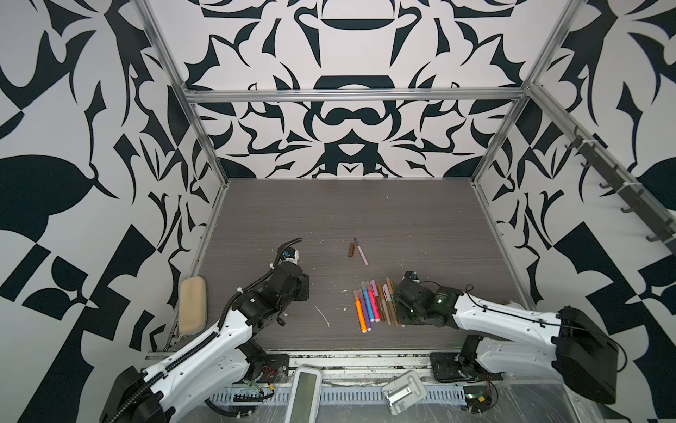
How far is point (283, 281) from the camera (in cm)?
60.0
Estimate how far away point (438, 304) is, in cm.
59.8
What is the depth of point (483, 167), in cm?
119.0
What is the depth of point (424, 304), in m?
0.643
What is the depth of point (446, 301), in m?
0.597
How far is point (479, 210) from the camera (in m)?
1.136
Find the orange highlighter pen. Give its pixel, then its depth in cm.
(360, 314), 84.1 cm
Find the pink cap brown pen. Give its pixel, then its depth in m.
(375, 291), 0.889 m
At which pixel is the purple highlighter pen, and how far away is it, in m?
(365, 314), 0.840 m
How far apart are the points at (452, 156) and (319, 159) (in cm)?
59.3
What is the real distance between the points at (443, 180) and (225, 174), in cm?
102.6
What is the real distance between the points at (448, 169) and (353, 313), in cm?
79.2
